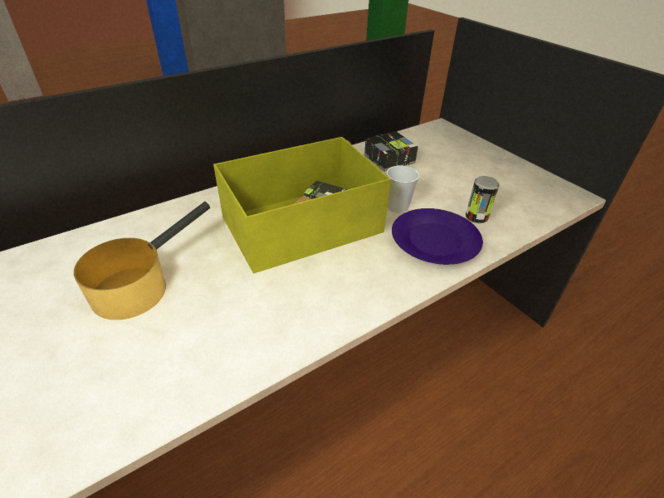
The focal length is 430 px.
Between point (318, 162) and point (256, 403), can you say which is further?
point (256, 403)

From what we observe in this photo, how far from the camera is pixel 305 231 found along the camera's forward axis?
41.44 inches

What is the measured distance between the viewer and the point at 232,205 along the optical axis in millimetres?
1041

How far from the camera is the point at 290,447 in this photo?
1.34 meters

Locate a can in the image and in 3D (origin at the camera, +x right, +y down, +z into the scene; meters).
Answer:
(481, 199), at (0.411, -0.135, 1.180)

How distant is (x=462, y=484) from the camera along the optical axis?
1.27m

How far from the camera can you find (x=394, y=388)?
1.51 meters

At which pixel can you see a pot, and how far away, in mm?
[126, 269], 1051 mm

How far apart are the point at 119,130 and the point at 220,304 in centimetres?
63.1

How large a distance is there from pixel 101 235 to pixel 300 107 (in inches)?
30.73

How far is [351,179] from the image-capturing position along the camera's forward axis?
127.1 centimetres

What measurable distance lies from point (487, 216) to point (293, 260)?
56.7 centimetres

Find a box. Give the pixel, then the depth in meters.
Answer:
(390, 150), 1.420 meters

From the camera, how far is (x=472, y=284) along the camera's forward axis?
191.1cm

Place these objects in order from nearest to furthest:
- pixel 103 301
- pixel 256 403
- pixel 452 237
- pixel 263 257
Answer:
pixel 103 301
pixel 263 257
pixel 452 237
pixel 256 403

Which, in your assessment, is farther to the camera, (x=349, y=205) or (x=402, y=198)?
(x=402, y=198)

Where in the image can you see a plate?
(436, 236)

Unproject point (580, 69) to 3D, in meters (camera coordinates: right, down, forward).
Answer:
(0.734, -0.531, 1.271)

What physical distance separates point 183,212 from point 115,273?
0.28 meters

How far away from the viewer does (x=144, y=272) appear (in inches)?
41.10

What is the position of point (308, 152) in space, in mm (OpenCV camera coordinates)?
(-68, -276, 1229)
